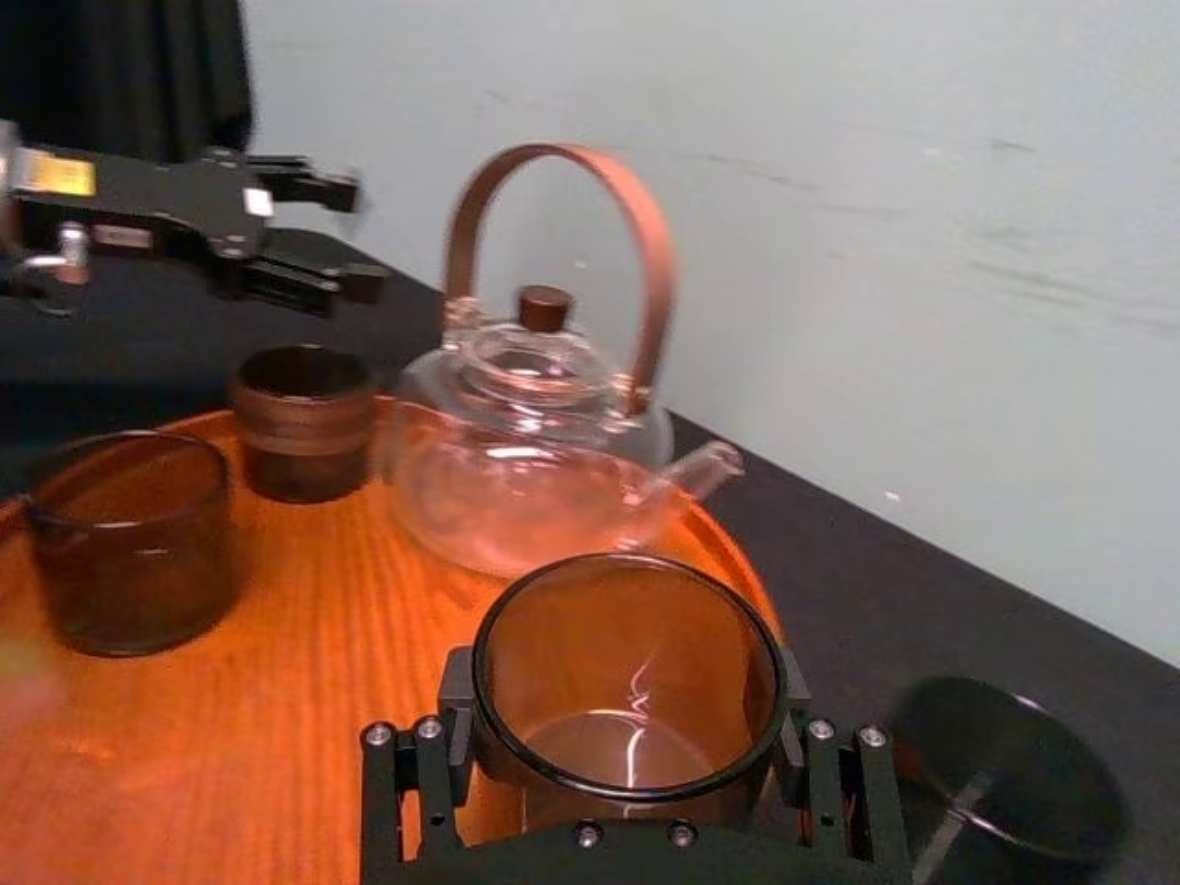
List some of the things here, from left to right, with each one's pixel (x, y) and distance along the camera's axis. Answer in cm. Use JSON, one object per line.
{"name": "round wooden tray", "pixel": [231, 755], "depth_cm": 24.0}
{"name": "brown ribbed cup", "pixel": [306, 413], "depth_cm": 34.7}
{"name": "glass teapot", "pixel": [517, 447], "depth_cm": 31.8}
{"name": "black glass cup", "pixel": [996, 790], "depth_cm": 25.3}

